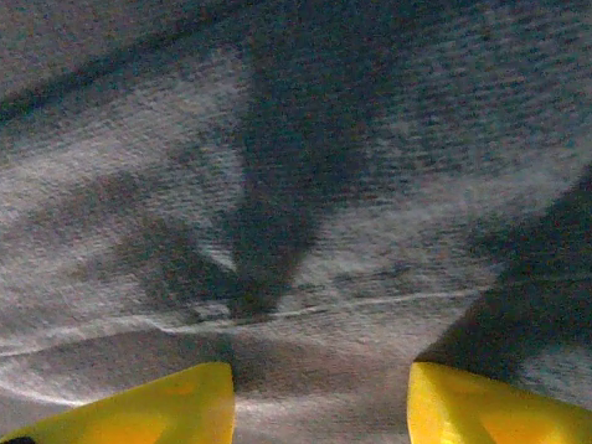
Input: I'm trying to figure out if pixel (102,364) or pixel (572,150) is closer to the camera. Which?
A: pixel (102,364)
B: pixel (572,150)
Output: B
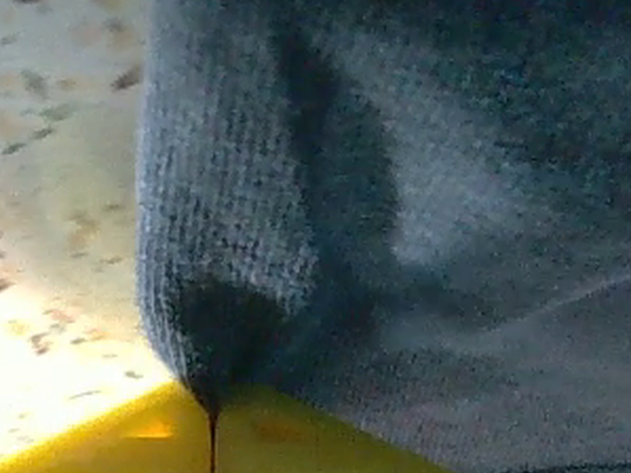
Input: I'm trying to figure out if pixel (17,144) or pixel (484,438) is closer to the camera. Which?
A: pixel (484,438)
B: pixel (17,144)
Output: B
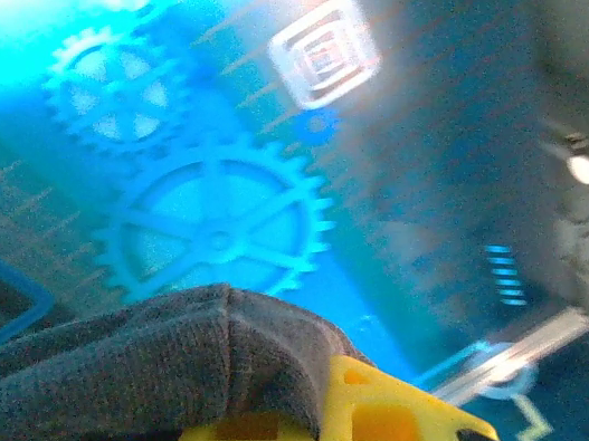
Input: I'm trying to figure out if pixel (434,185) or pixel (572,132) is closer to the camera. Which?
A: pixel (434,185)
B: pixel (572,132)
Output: A
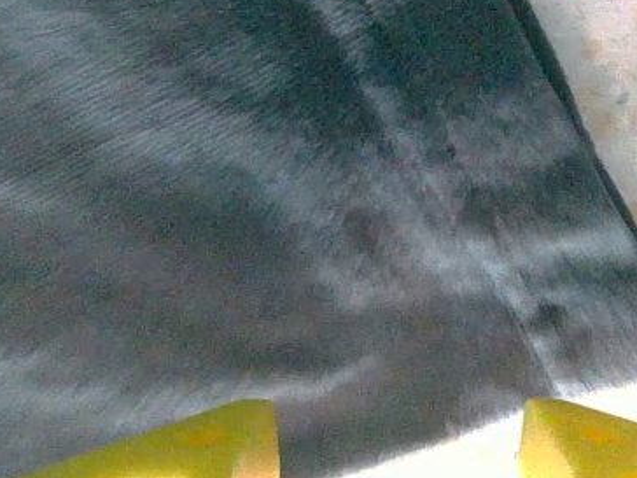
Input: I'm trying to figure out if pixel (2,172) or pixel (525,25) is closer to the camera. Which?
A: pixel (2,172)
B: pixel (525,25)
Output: B
